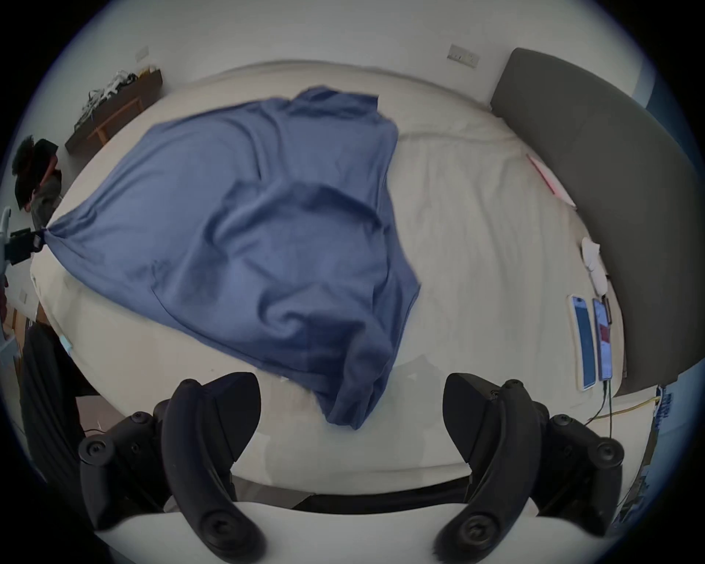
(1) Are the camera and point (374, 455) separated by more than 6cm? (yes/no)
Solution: Yes.
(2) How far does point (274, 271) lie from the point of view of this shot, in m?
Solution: About 0.174m.
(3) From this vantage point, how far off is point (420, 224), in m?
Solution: About 0.222m.
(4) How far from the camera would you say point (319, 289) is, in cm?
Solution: About 16.4cm.
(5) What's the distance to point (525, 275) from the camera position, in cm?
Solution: About 21.7cm.
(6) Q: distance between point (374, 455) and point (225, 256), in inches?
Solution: About 8.6in.
